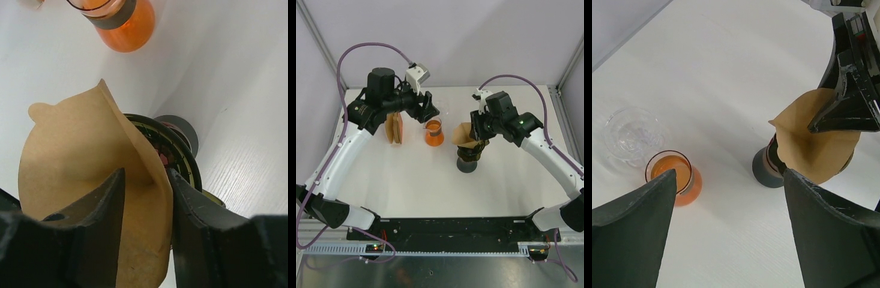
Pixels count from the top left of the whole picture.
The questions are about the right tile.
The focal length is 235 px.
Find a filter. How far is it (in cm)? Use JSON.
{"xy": [809, 144], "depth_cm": 30.9}
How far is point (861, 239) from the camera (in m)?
0.062
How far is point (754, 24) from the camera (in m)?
0.623
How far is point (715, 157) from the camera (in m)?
0.507
